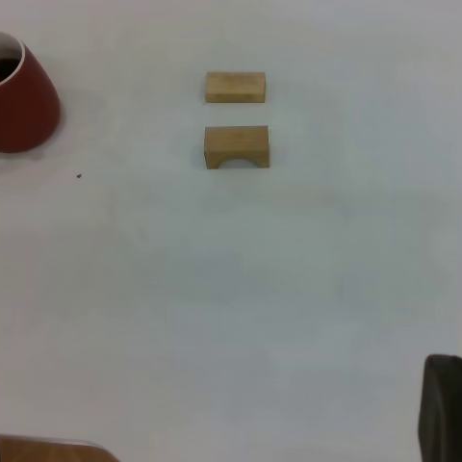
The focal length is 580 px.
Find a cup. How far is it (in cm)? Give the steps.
Pixel: (12, 112)
Edge pixels: (12, 37), (12, 152)
Span in pixels = 152 - 37 = 115 px
Real span: about 11.1 cm
Depth = focal length * real span / span in pixels = 580 * 11.1 / 115 = 56.0 cm
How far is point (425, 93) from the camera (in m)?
0.63
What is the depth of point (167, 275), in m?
0.53
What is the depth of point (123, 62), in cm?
65.8
